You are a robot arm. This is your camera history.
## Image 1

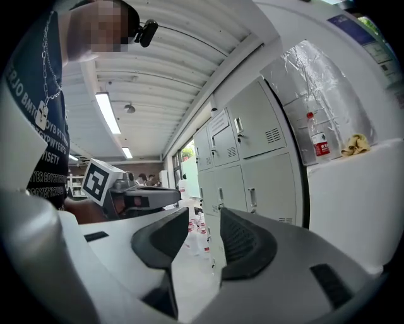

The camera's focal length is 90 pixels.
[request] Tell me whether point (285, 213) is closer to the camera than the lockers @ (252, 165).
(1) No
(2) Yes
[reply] (2)
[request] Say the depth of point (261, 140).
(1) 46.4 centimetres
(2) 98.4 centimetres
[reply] (1)
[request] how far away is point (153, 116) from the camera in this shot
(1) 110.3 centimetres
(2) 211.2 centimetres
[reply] (2)
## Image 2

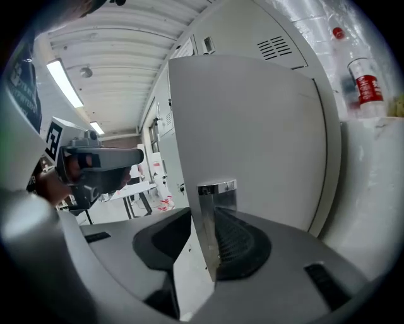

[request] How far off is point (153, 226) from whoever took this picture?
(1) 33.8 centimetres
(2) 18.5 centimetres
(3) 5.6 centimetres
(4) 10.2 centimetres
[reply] (3)
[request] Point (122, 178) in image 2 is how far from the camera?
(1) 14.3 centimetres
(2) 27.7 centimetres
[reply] (1)
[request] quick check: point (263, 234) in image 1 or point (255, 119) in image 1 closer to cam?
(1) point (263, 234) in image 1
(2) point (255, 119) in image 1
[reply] (1)
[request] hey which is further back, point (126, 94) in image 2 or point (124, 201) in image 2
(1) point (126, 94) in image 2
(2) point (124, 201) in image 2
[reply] (1)
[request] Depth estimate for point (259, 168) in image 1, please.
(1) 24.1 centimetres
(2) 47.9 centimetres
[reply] (2)
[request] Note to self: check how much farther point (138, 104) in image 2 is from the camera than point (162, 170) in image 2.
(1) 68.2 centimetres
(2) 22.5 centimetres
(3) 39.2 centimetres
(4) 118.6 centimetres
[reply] (3)
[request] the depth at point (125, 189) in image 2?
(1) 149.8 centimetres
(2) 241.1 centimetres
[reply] (1)
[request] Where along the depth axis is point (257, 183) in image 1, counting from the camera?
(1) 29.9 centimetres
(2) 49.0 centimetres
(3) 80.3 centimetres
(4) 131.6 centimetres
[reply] (2)
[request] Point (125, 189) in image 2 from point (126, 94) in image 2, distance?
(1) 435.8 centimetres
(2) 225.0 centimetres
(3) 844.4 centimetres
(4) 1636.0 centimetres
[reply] (2)
